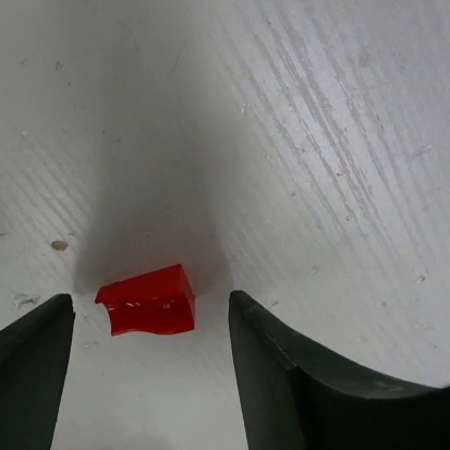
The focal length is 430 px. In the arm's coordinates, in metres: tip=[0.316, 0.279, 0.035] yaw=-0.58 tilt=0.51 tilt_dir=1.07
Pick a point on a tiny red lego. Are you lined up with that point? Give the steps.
Tiny red lego: pixel (155, 302)
Spot straight below the gripper: (150, 301)
Gap right in the picture: about 0.002 m
Gap up in the picture: about 0.002 m
Picture right, in the arm's axes = (cos(yaw), sin(yaw)) = (cos(-0.58), sin(-0.58)) = (0.836, -0.548)
Picture up, in the arm's axes = (-sin(yaw), cos(yaw)) = (0.548, 0.836)
Move = gap right * picture right + gap up * picture up = 0.002 * (0.836, -0.548) + 0.002 * (0.548, 0.836) = (0.003, 0.001) m
Goal = tip + move = (0.316, 0.279) + (0.003, 0.001) = (0.319, 0.280) m
Distance to move = sqrt(0.003^2 + 0.001^2) = 0.003 m
Lined up (within 0.02 m)? 0.003 < 0.02, so yes
